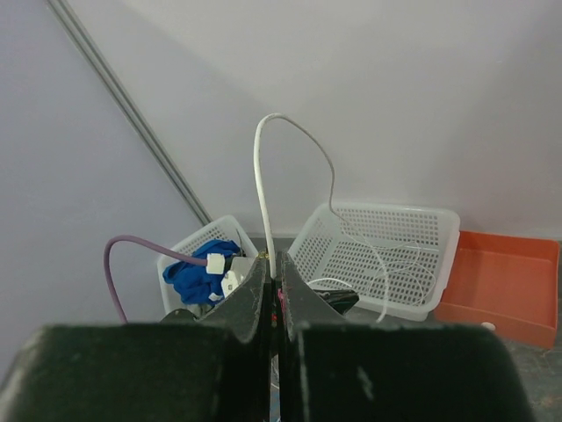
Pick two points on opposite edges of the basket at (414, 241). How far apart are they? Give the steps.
Physical size ≈ 35.3 cm
Edge pixels: (299, 234), (450, 270)
Apparent size = √((450 − 299)² + (270 − 234)²) = 155 px
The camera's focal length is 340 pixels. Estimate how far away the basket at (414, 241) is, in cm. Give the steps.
Depth = focal length × physical size / apparent size = 340 × 35.3 / 155 = 77.4 cm
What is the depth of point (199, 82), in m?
0.802
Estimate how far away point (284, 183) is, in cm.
92.7
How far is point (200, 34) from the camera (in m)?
0.717
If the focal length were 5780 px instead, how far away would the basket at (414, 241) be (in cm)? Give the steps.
Depth = focal length × physical size / apparent size = 5780 × 35.3 / 155 = 1316.3 cm
